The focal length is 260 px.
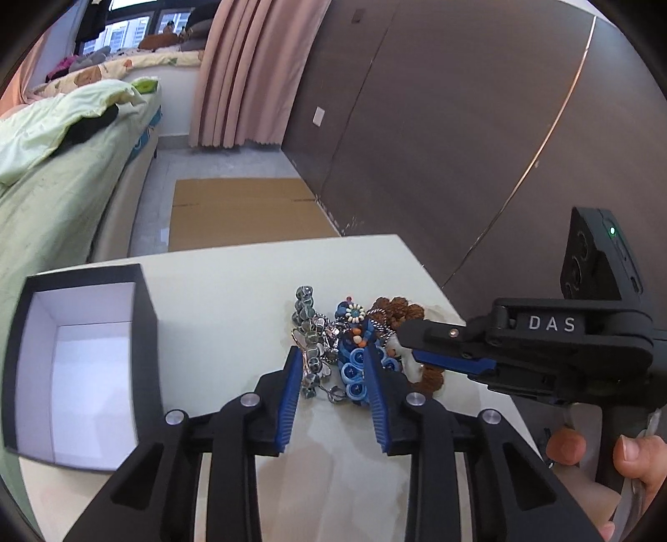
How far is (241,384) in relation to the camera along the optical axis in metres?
0.16

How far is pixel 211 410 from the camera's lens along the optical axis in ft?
0.45

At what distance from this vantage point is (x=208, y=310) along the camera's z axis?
0.603 ft

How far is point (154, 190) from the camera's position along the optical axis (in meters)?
0.93

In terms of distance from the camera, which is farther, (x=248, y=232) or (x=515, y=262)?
(x=248, y=232)

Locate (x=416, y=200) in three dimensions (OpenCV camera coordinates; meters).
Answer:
(0.250, -0.258, 0.717)

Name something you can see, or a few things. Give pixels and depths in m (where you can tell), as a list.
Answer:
- grey bead bracelet (307, 317)
- green quilt (54, 167)
- open black box (84, 355)
- dark panelled wall (459, 125): 0.531 m
- white table (234, 292): 0.204 m

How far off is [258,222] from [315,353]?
36.29 inches

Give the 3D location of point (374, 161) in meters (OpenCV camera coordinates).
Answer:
(0.149, -0.449, 0.841)

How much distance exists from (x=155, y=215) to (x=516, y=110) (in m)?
1.25

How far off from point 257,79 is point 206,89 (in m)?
0.29

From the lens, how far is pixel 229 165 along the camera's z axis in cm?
124.8

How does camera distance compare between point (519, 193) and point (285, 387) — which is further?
point (519, 193)

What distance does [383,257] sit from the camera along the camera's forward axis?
0.30 m

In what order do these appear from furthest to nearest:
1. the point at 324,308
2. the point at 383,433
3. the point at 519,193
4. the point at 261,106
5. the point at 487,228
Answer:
the point at 261,106 > the point at 487,228 > the point at 519,193 > the point at 324,308 > the point at 383,433

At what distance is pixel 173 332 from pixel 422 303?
0.24m

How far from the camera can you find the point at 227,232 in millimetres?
898

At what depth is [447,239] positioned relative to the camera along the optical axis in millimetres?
647
